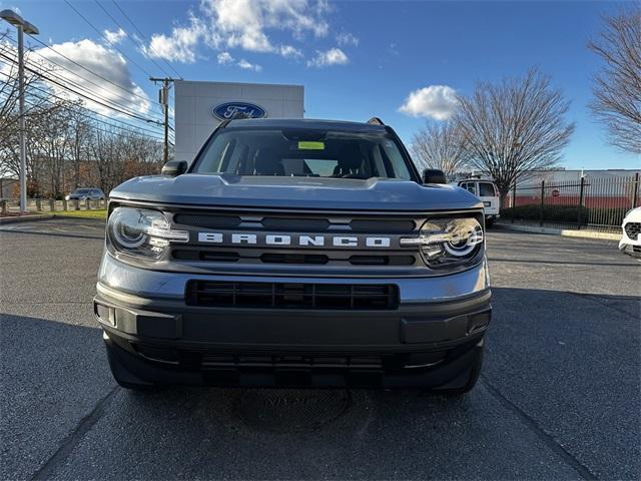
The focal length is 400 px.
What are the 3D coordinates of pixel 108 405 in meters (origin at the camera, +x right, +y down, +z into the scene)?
(-1.30, 1.01, 2.48)

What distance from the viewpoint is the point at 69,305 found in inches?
181

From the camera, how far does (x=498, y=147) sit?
23.3m

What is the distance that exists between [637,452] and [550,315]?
2612mm

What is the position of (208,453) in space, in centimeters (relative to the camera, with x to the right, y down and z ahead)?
(-56, 107, 203)

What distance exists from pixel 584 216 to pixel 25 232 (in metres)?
20.2

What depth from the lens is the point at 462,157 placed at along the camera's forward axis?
27.9m

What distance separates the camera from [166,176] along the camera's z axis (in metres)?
2.41

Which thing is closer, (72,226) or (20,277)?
(20,277)

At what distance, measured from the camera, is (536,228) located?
1739cm

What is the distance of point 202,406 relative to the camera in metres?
2.46

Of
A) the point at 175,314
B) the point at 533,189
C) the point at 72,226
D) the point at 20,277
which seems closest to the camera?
the point at 175,314

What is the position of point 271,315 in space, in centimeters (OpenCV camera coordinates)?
(-21, 32, 172)

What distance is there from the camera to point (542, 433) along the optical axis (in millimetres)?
2279

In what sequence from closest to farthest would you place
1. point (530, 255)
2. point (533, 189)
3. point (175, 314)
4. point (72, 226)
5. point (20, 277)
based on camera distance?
point (175, 314)
point (20, 277)
point (530, 255)
point (72, 226)
point (533, 189)

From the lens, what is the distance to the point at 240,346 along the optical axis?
68.5 inches

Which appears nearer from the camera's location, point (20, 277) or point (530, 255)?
point (20, 277)

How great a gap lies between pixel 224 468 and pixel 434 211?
1.56 meters

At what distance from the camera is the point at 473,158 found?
25328 millimetres

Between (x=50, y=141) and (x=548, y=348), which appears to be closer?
(x=548, y=348)

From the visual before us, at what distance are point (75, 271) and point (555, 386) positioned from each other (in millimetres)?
6837

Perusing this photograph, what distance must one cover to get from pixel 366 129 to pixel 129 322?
8.12 ft

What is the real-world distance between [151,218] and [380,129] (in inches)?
89.5
